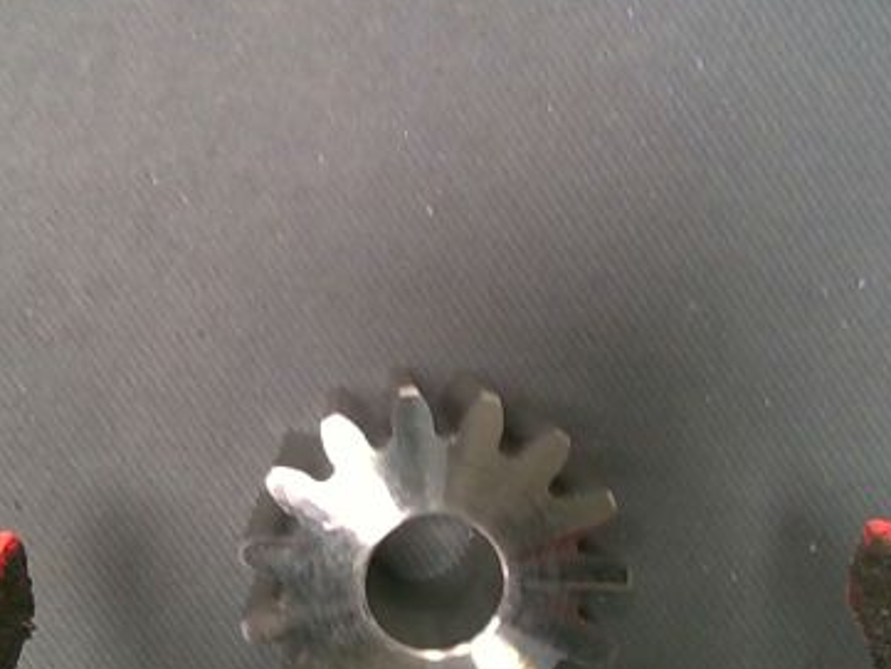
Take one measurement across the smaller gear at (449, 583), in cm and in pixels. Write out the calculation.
Real span ≈ 3.7 cm
Opposite edges: (270, 523), (598, 633)
Apparent span = √((598 - 270)² + (633 - 523)²) = 346 px
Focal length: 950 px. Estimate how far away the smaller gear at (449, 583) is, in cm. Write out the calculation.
Depth = focal length × real span / apparent span = 950 × 3.7 / 346 = 10.2 cm
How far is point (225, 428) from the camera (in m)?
0.125
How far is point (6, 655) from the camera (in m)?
0.091
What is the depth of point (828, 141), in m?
0.123
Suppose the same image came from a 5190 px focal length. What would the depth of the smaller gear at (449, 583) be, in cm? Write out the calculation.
Depth = focal length × real span / apparent span = 5190 × 3.7 / 346 = 55.5 cm
